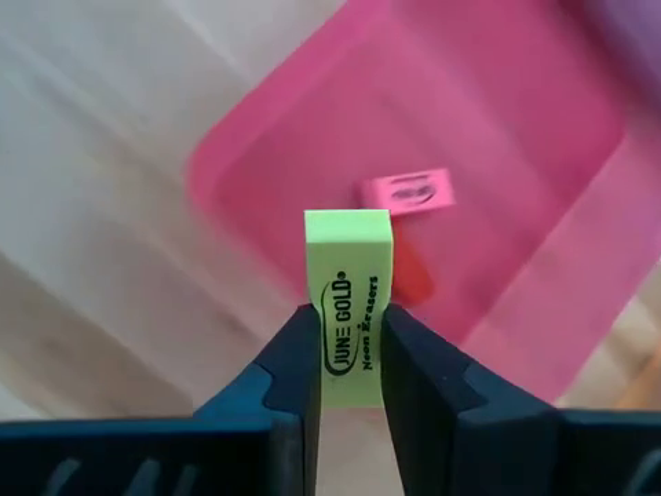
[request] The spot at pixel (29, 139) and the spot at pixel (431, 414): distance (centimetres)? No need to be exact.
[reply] 21
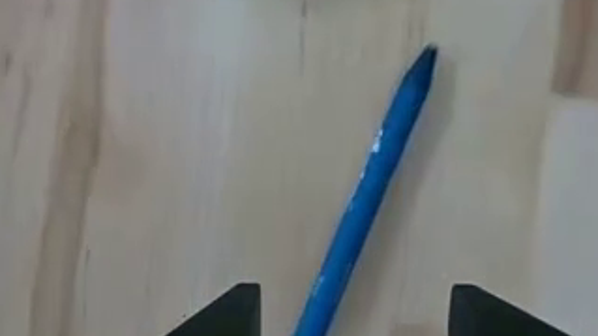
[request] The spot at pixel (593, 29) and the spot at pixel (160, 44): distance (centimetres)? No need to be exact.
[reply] 12
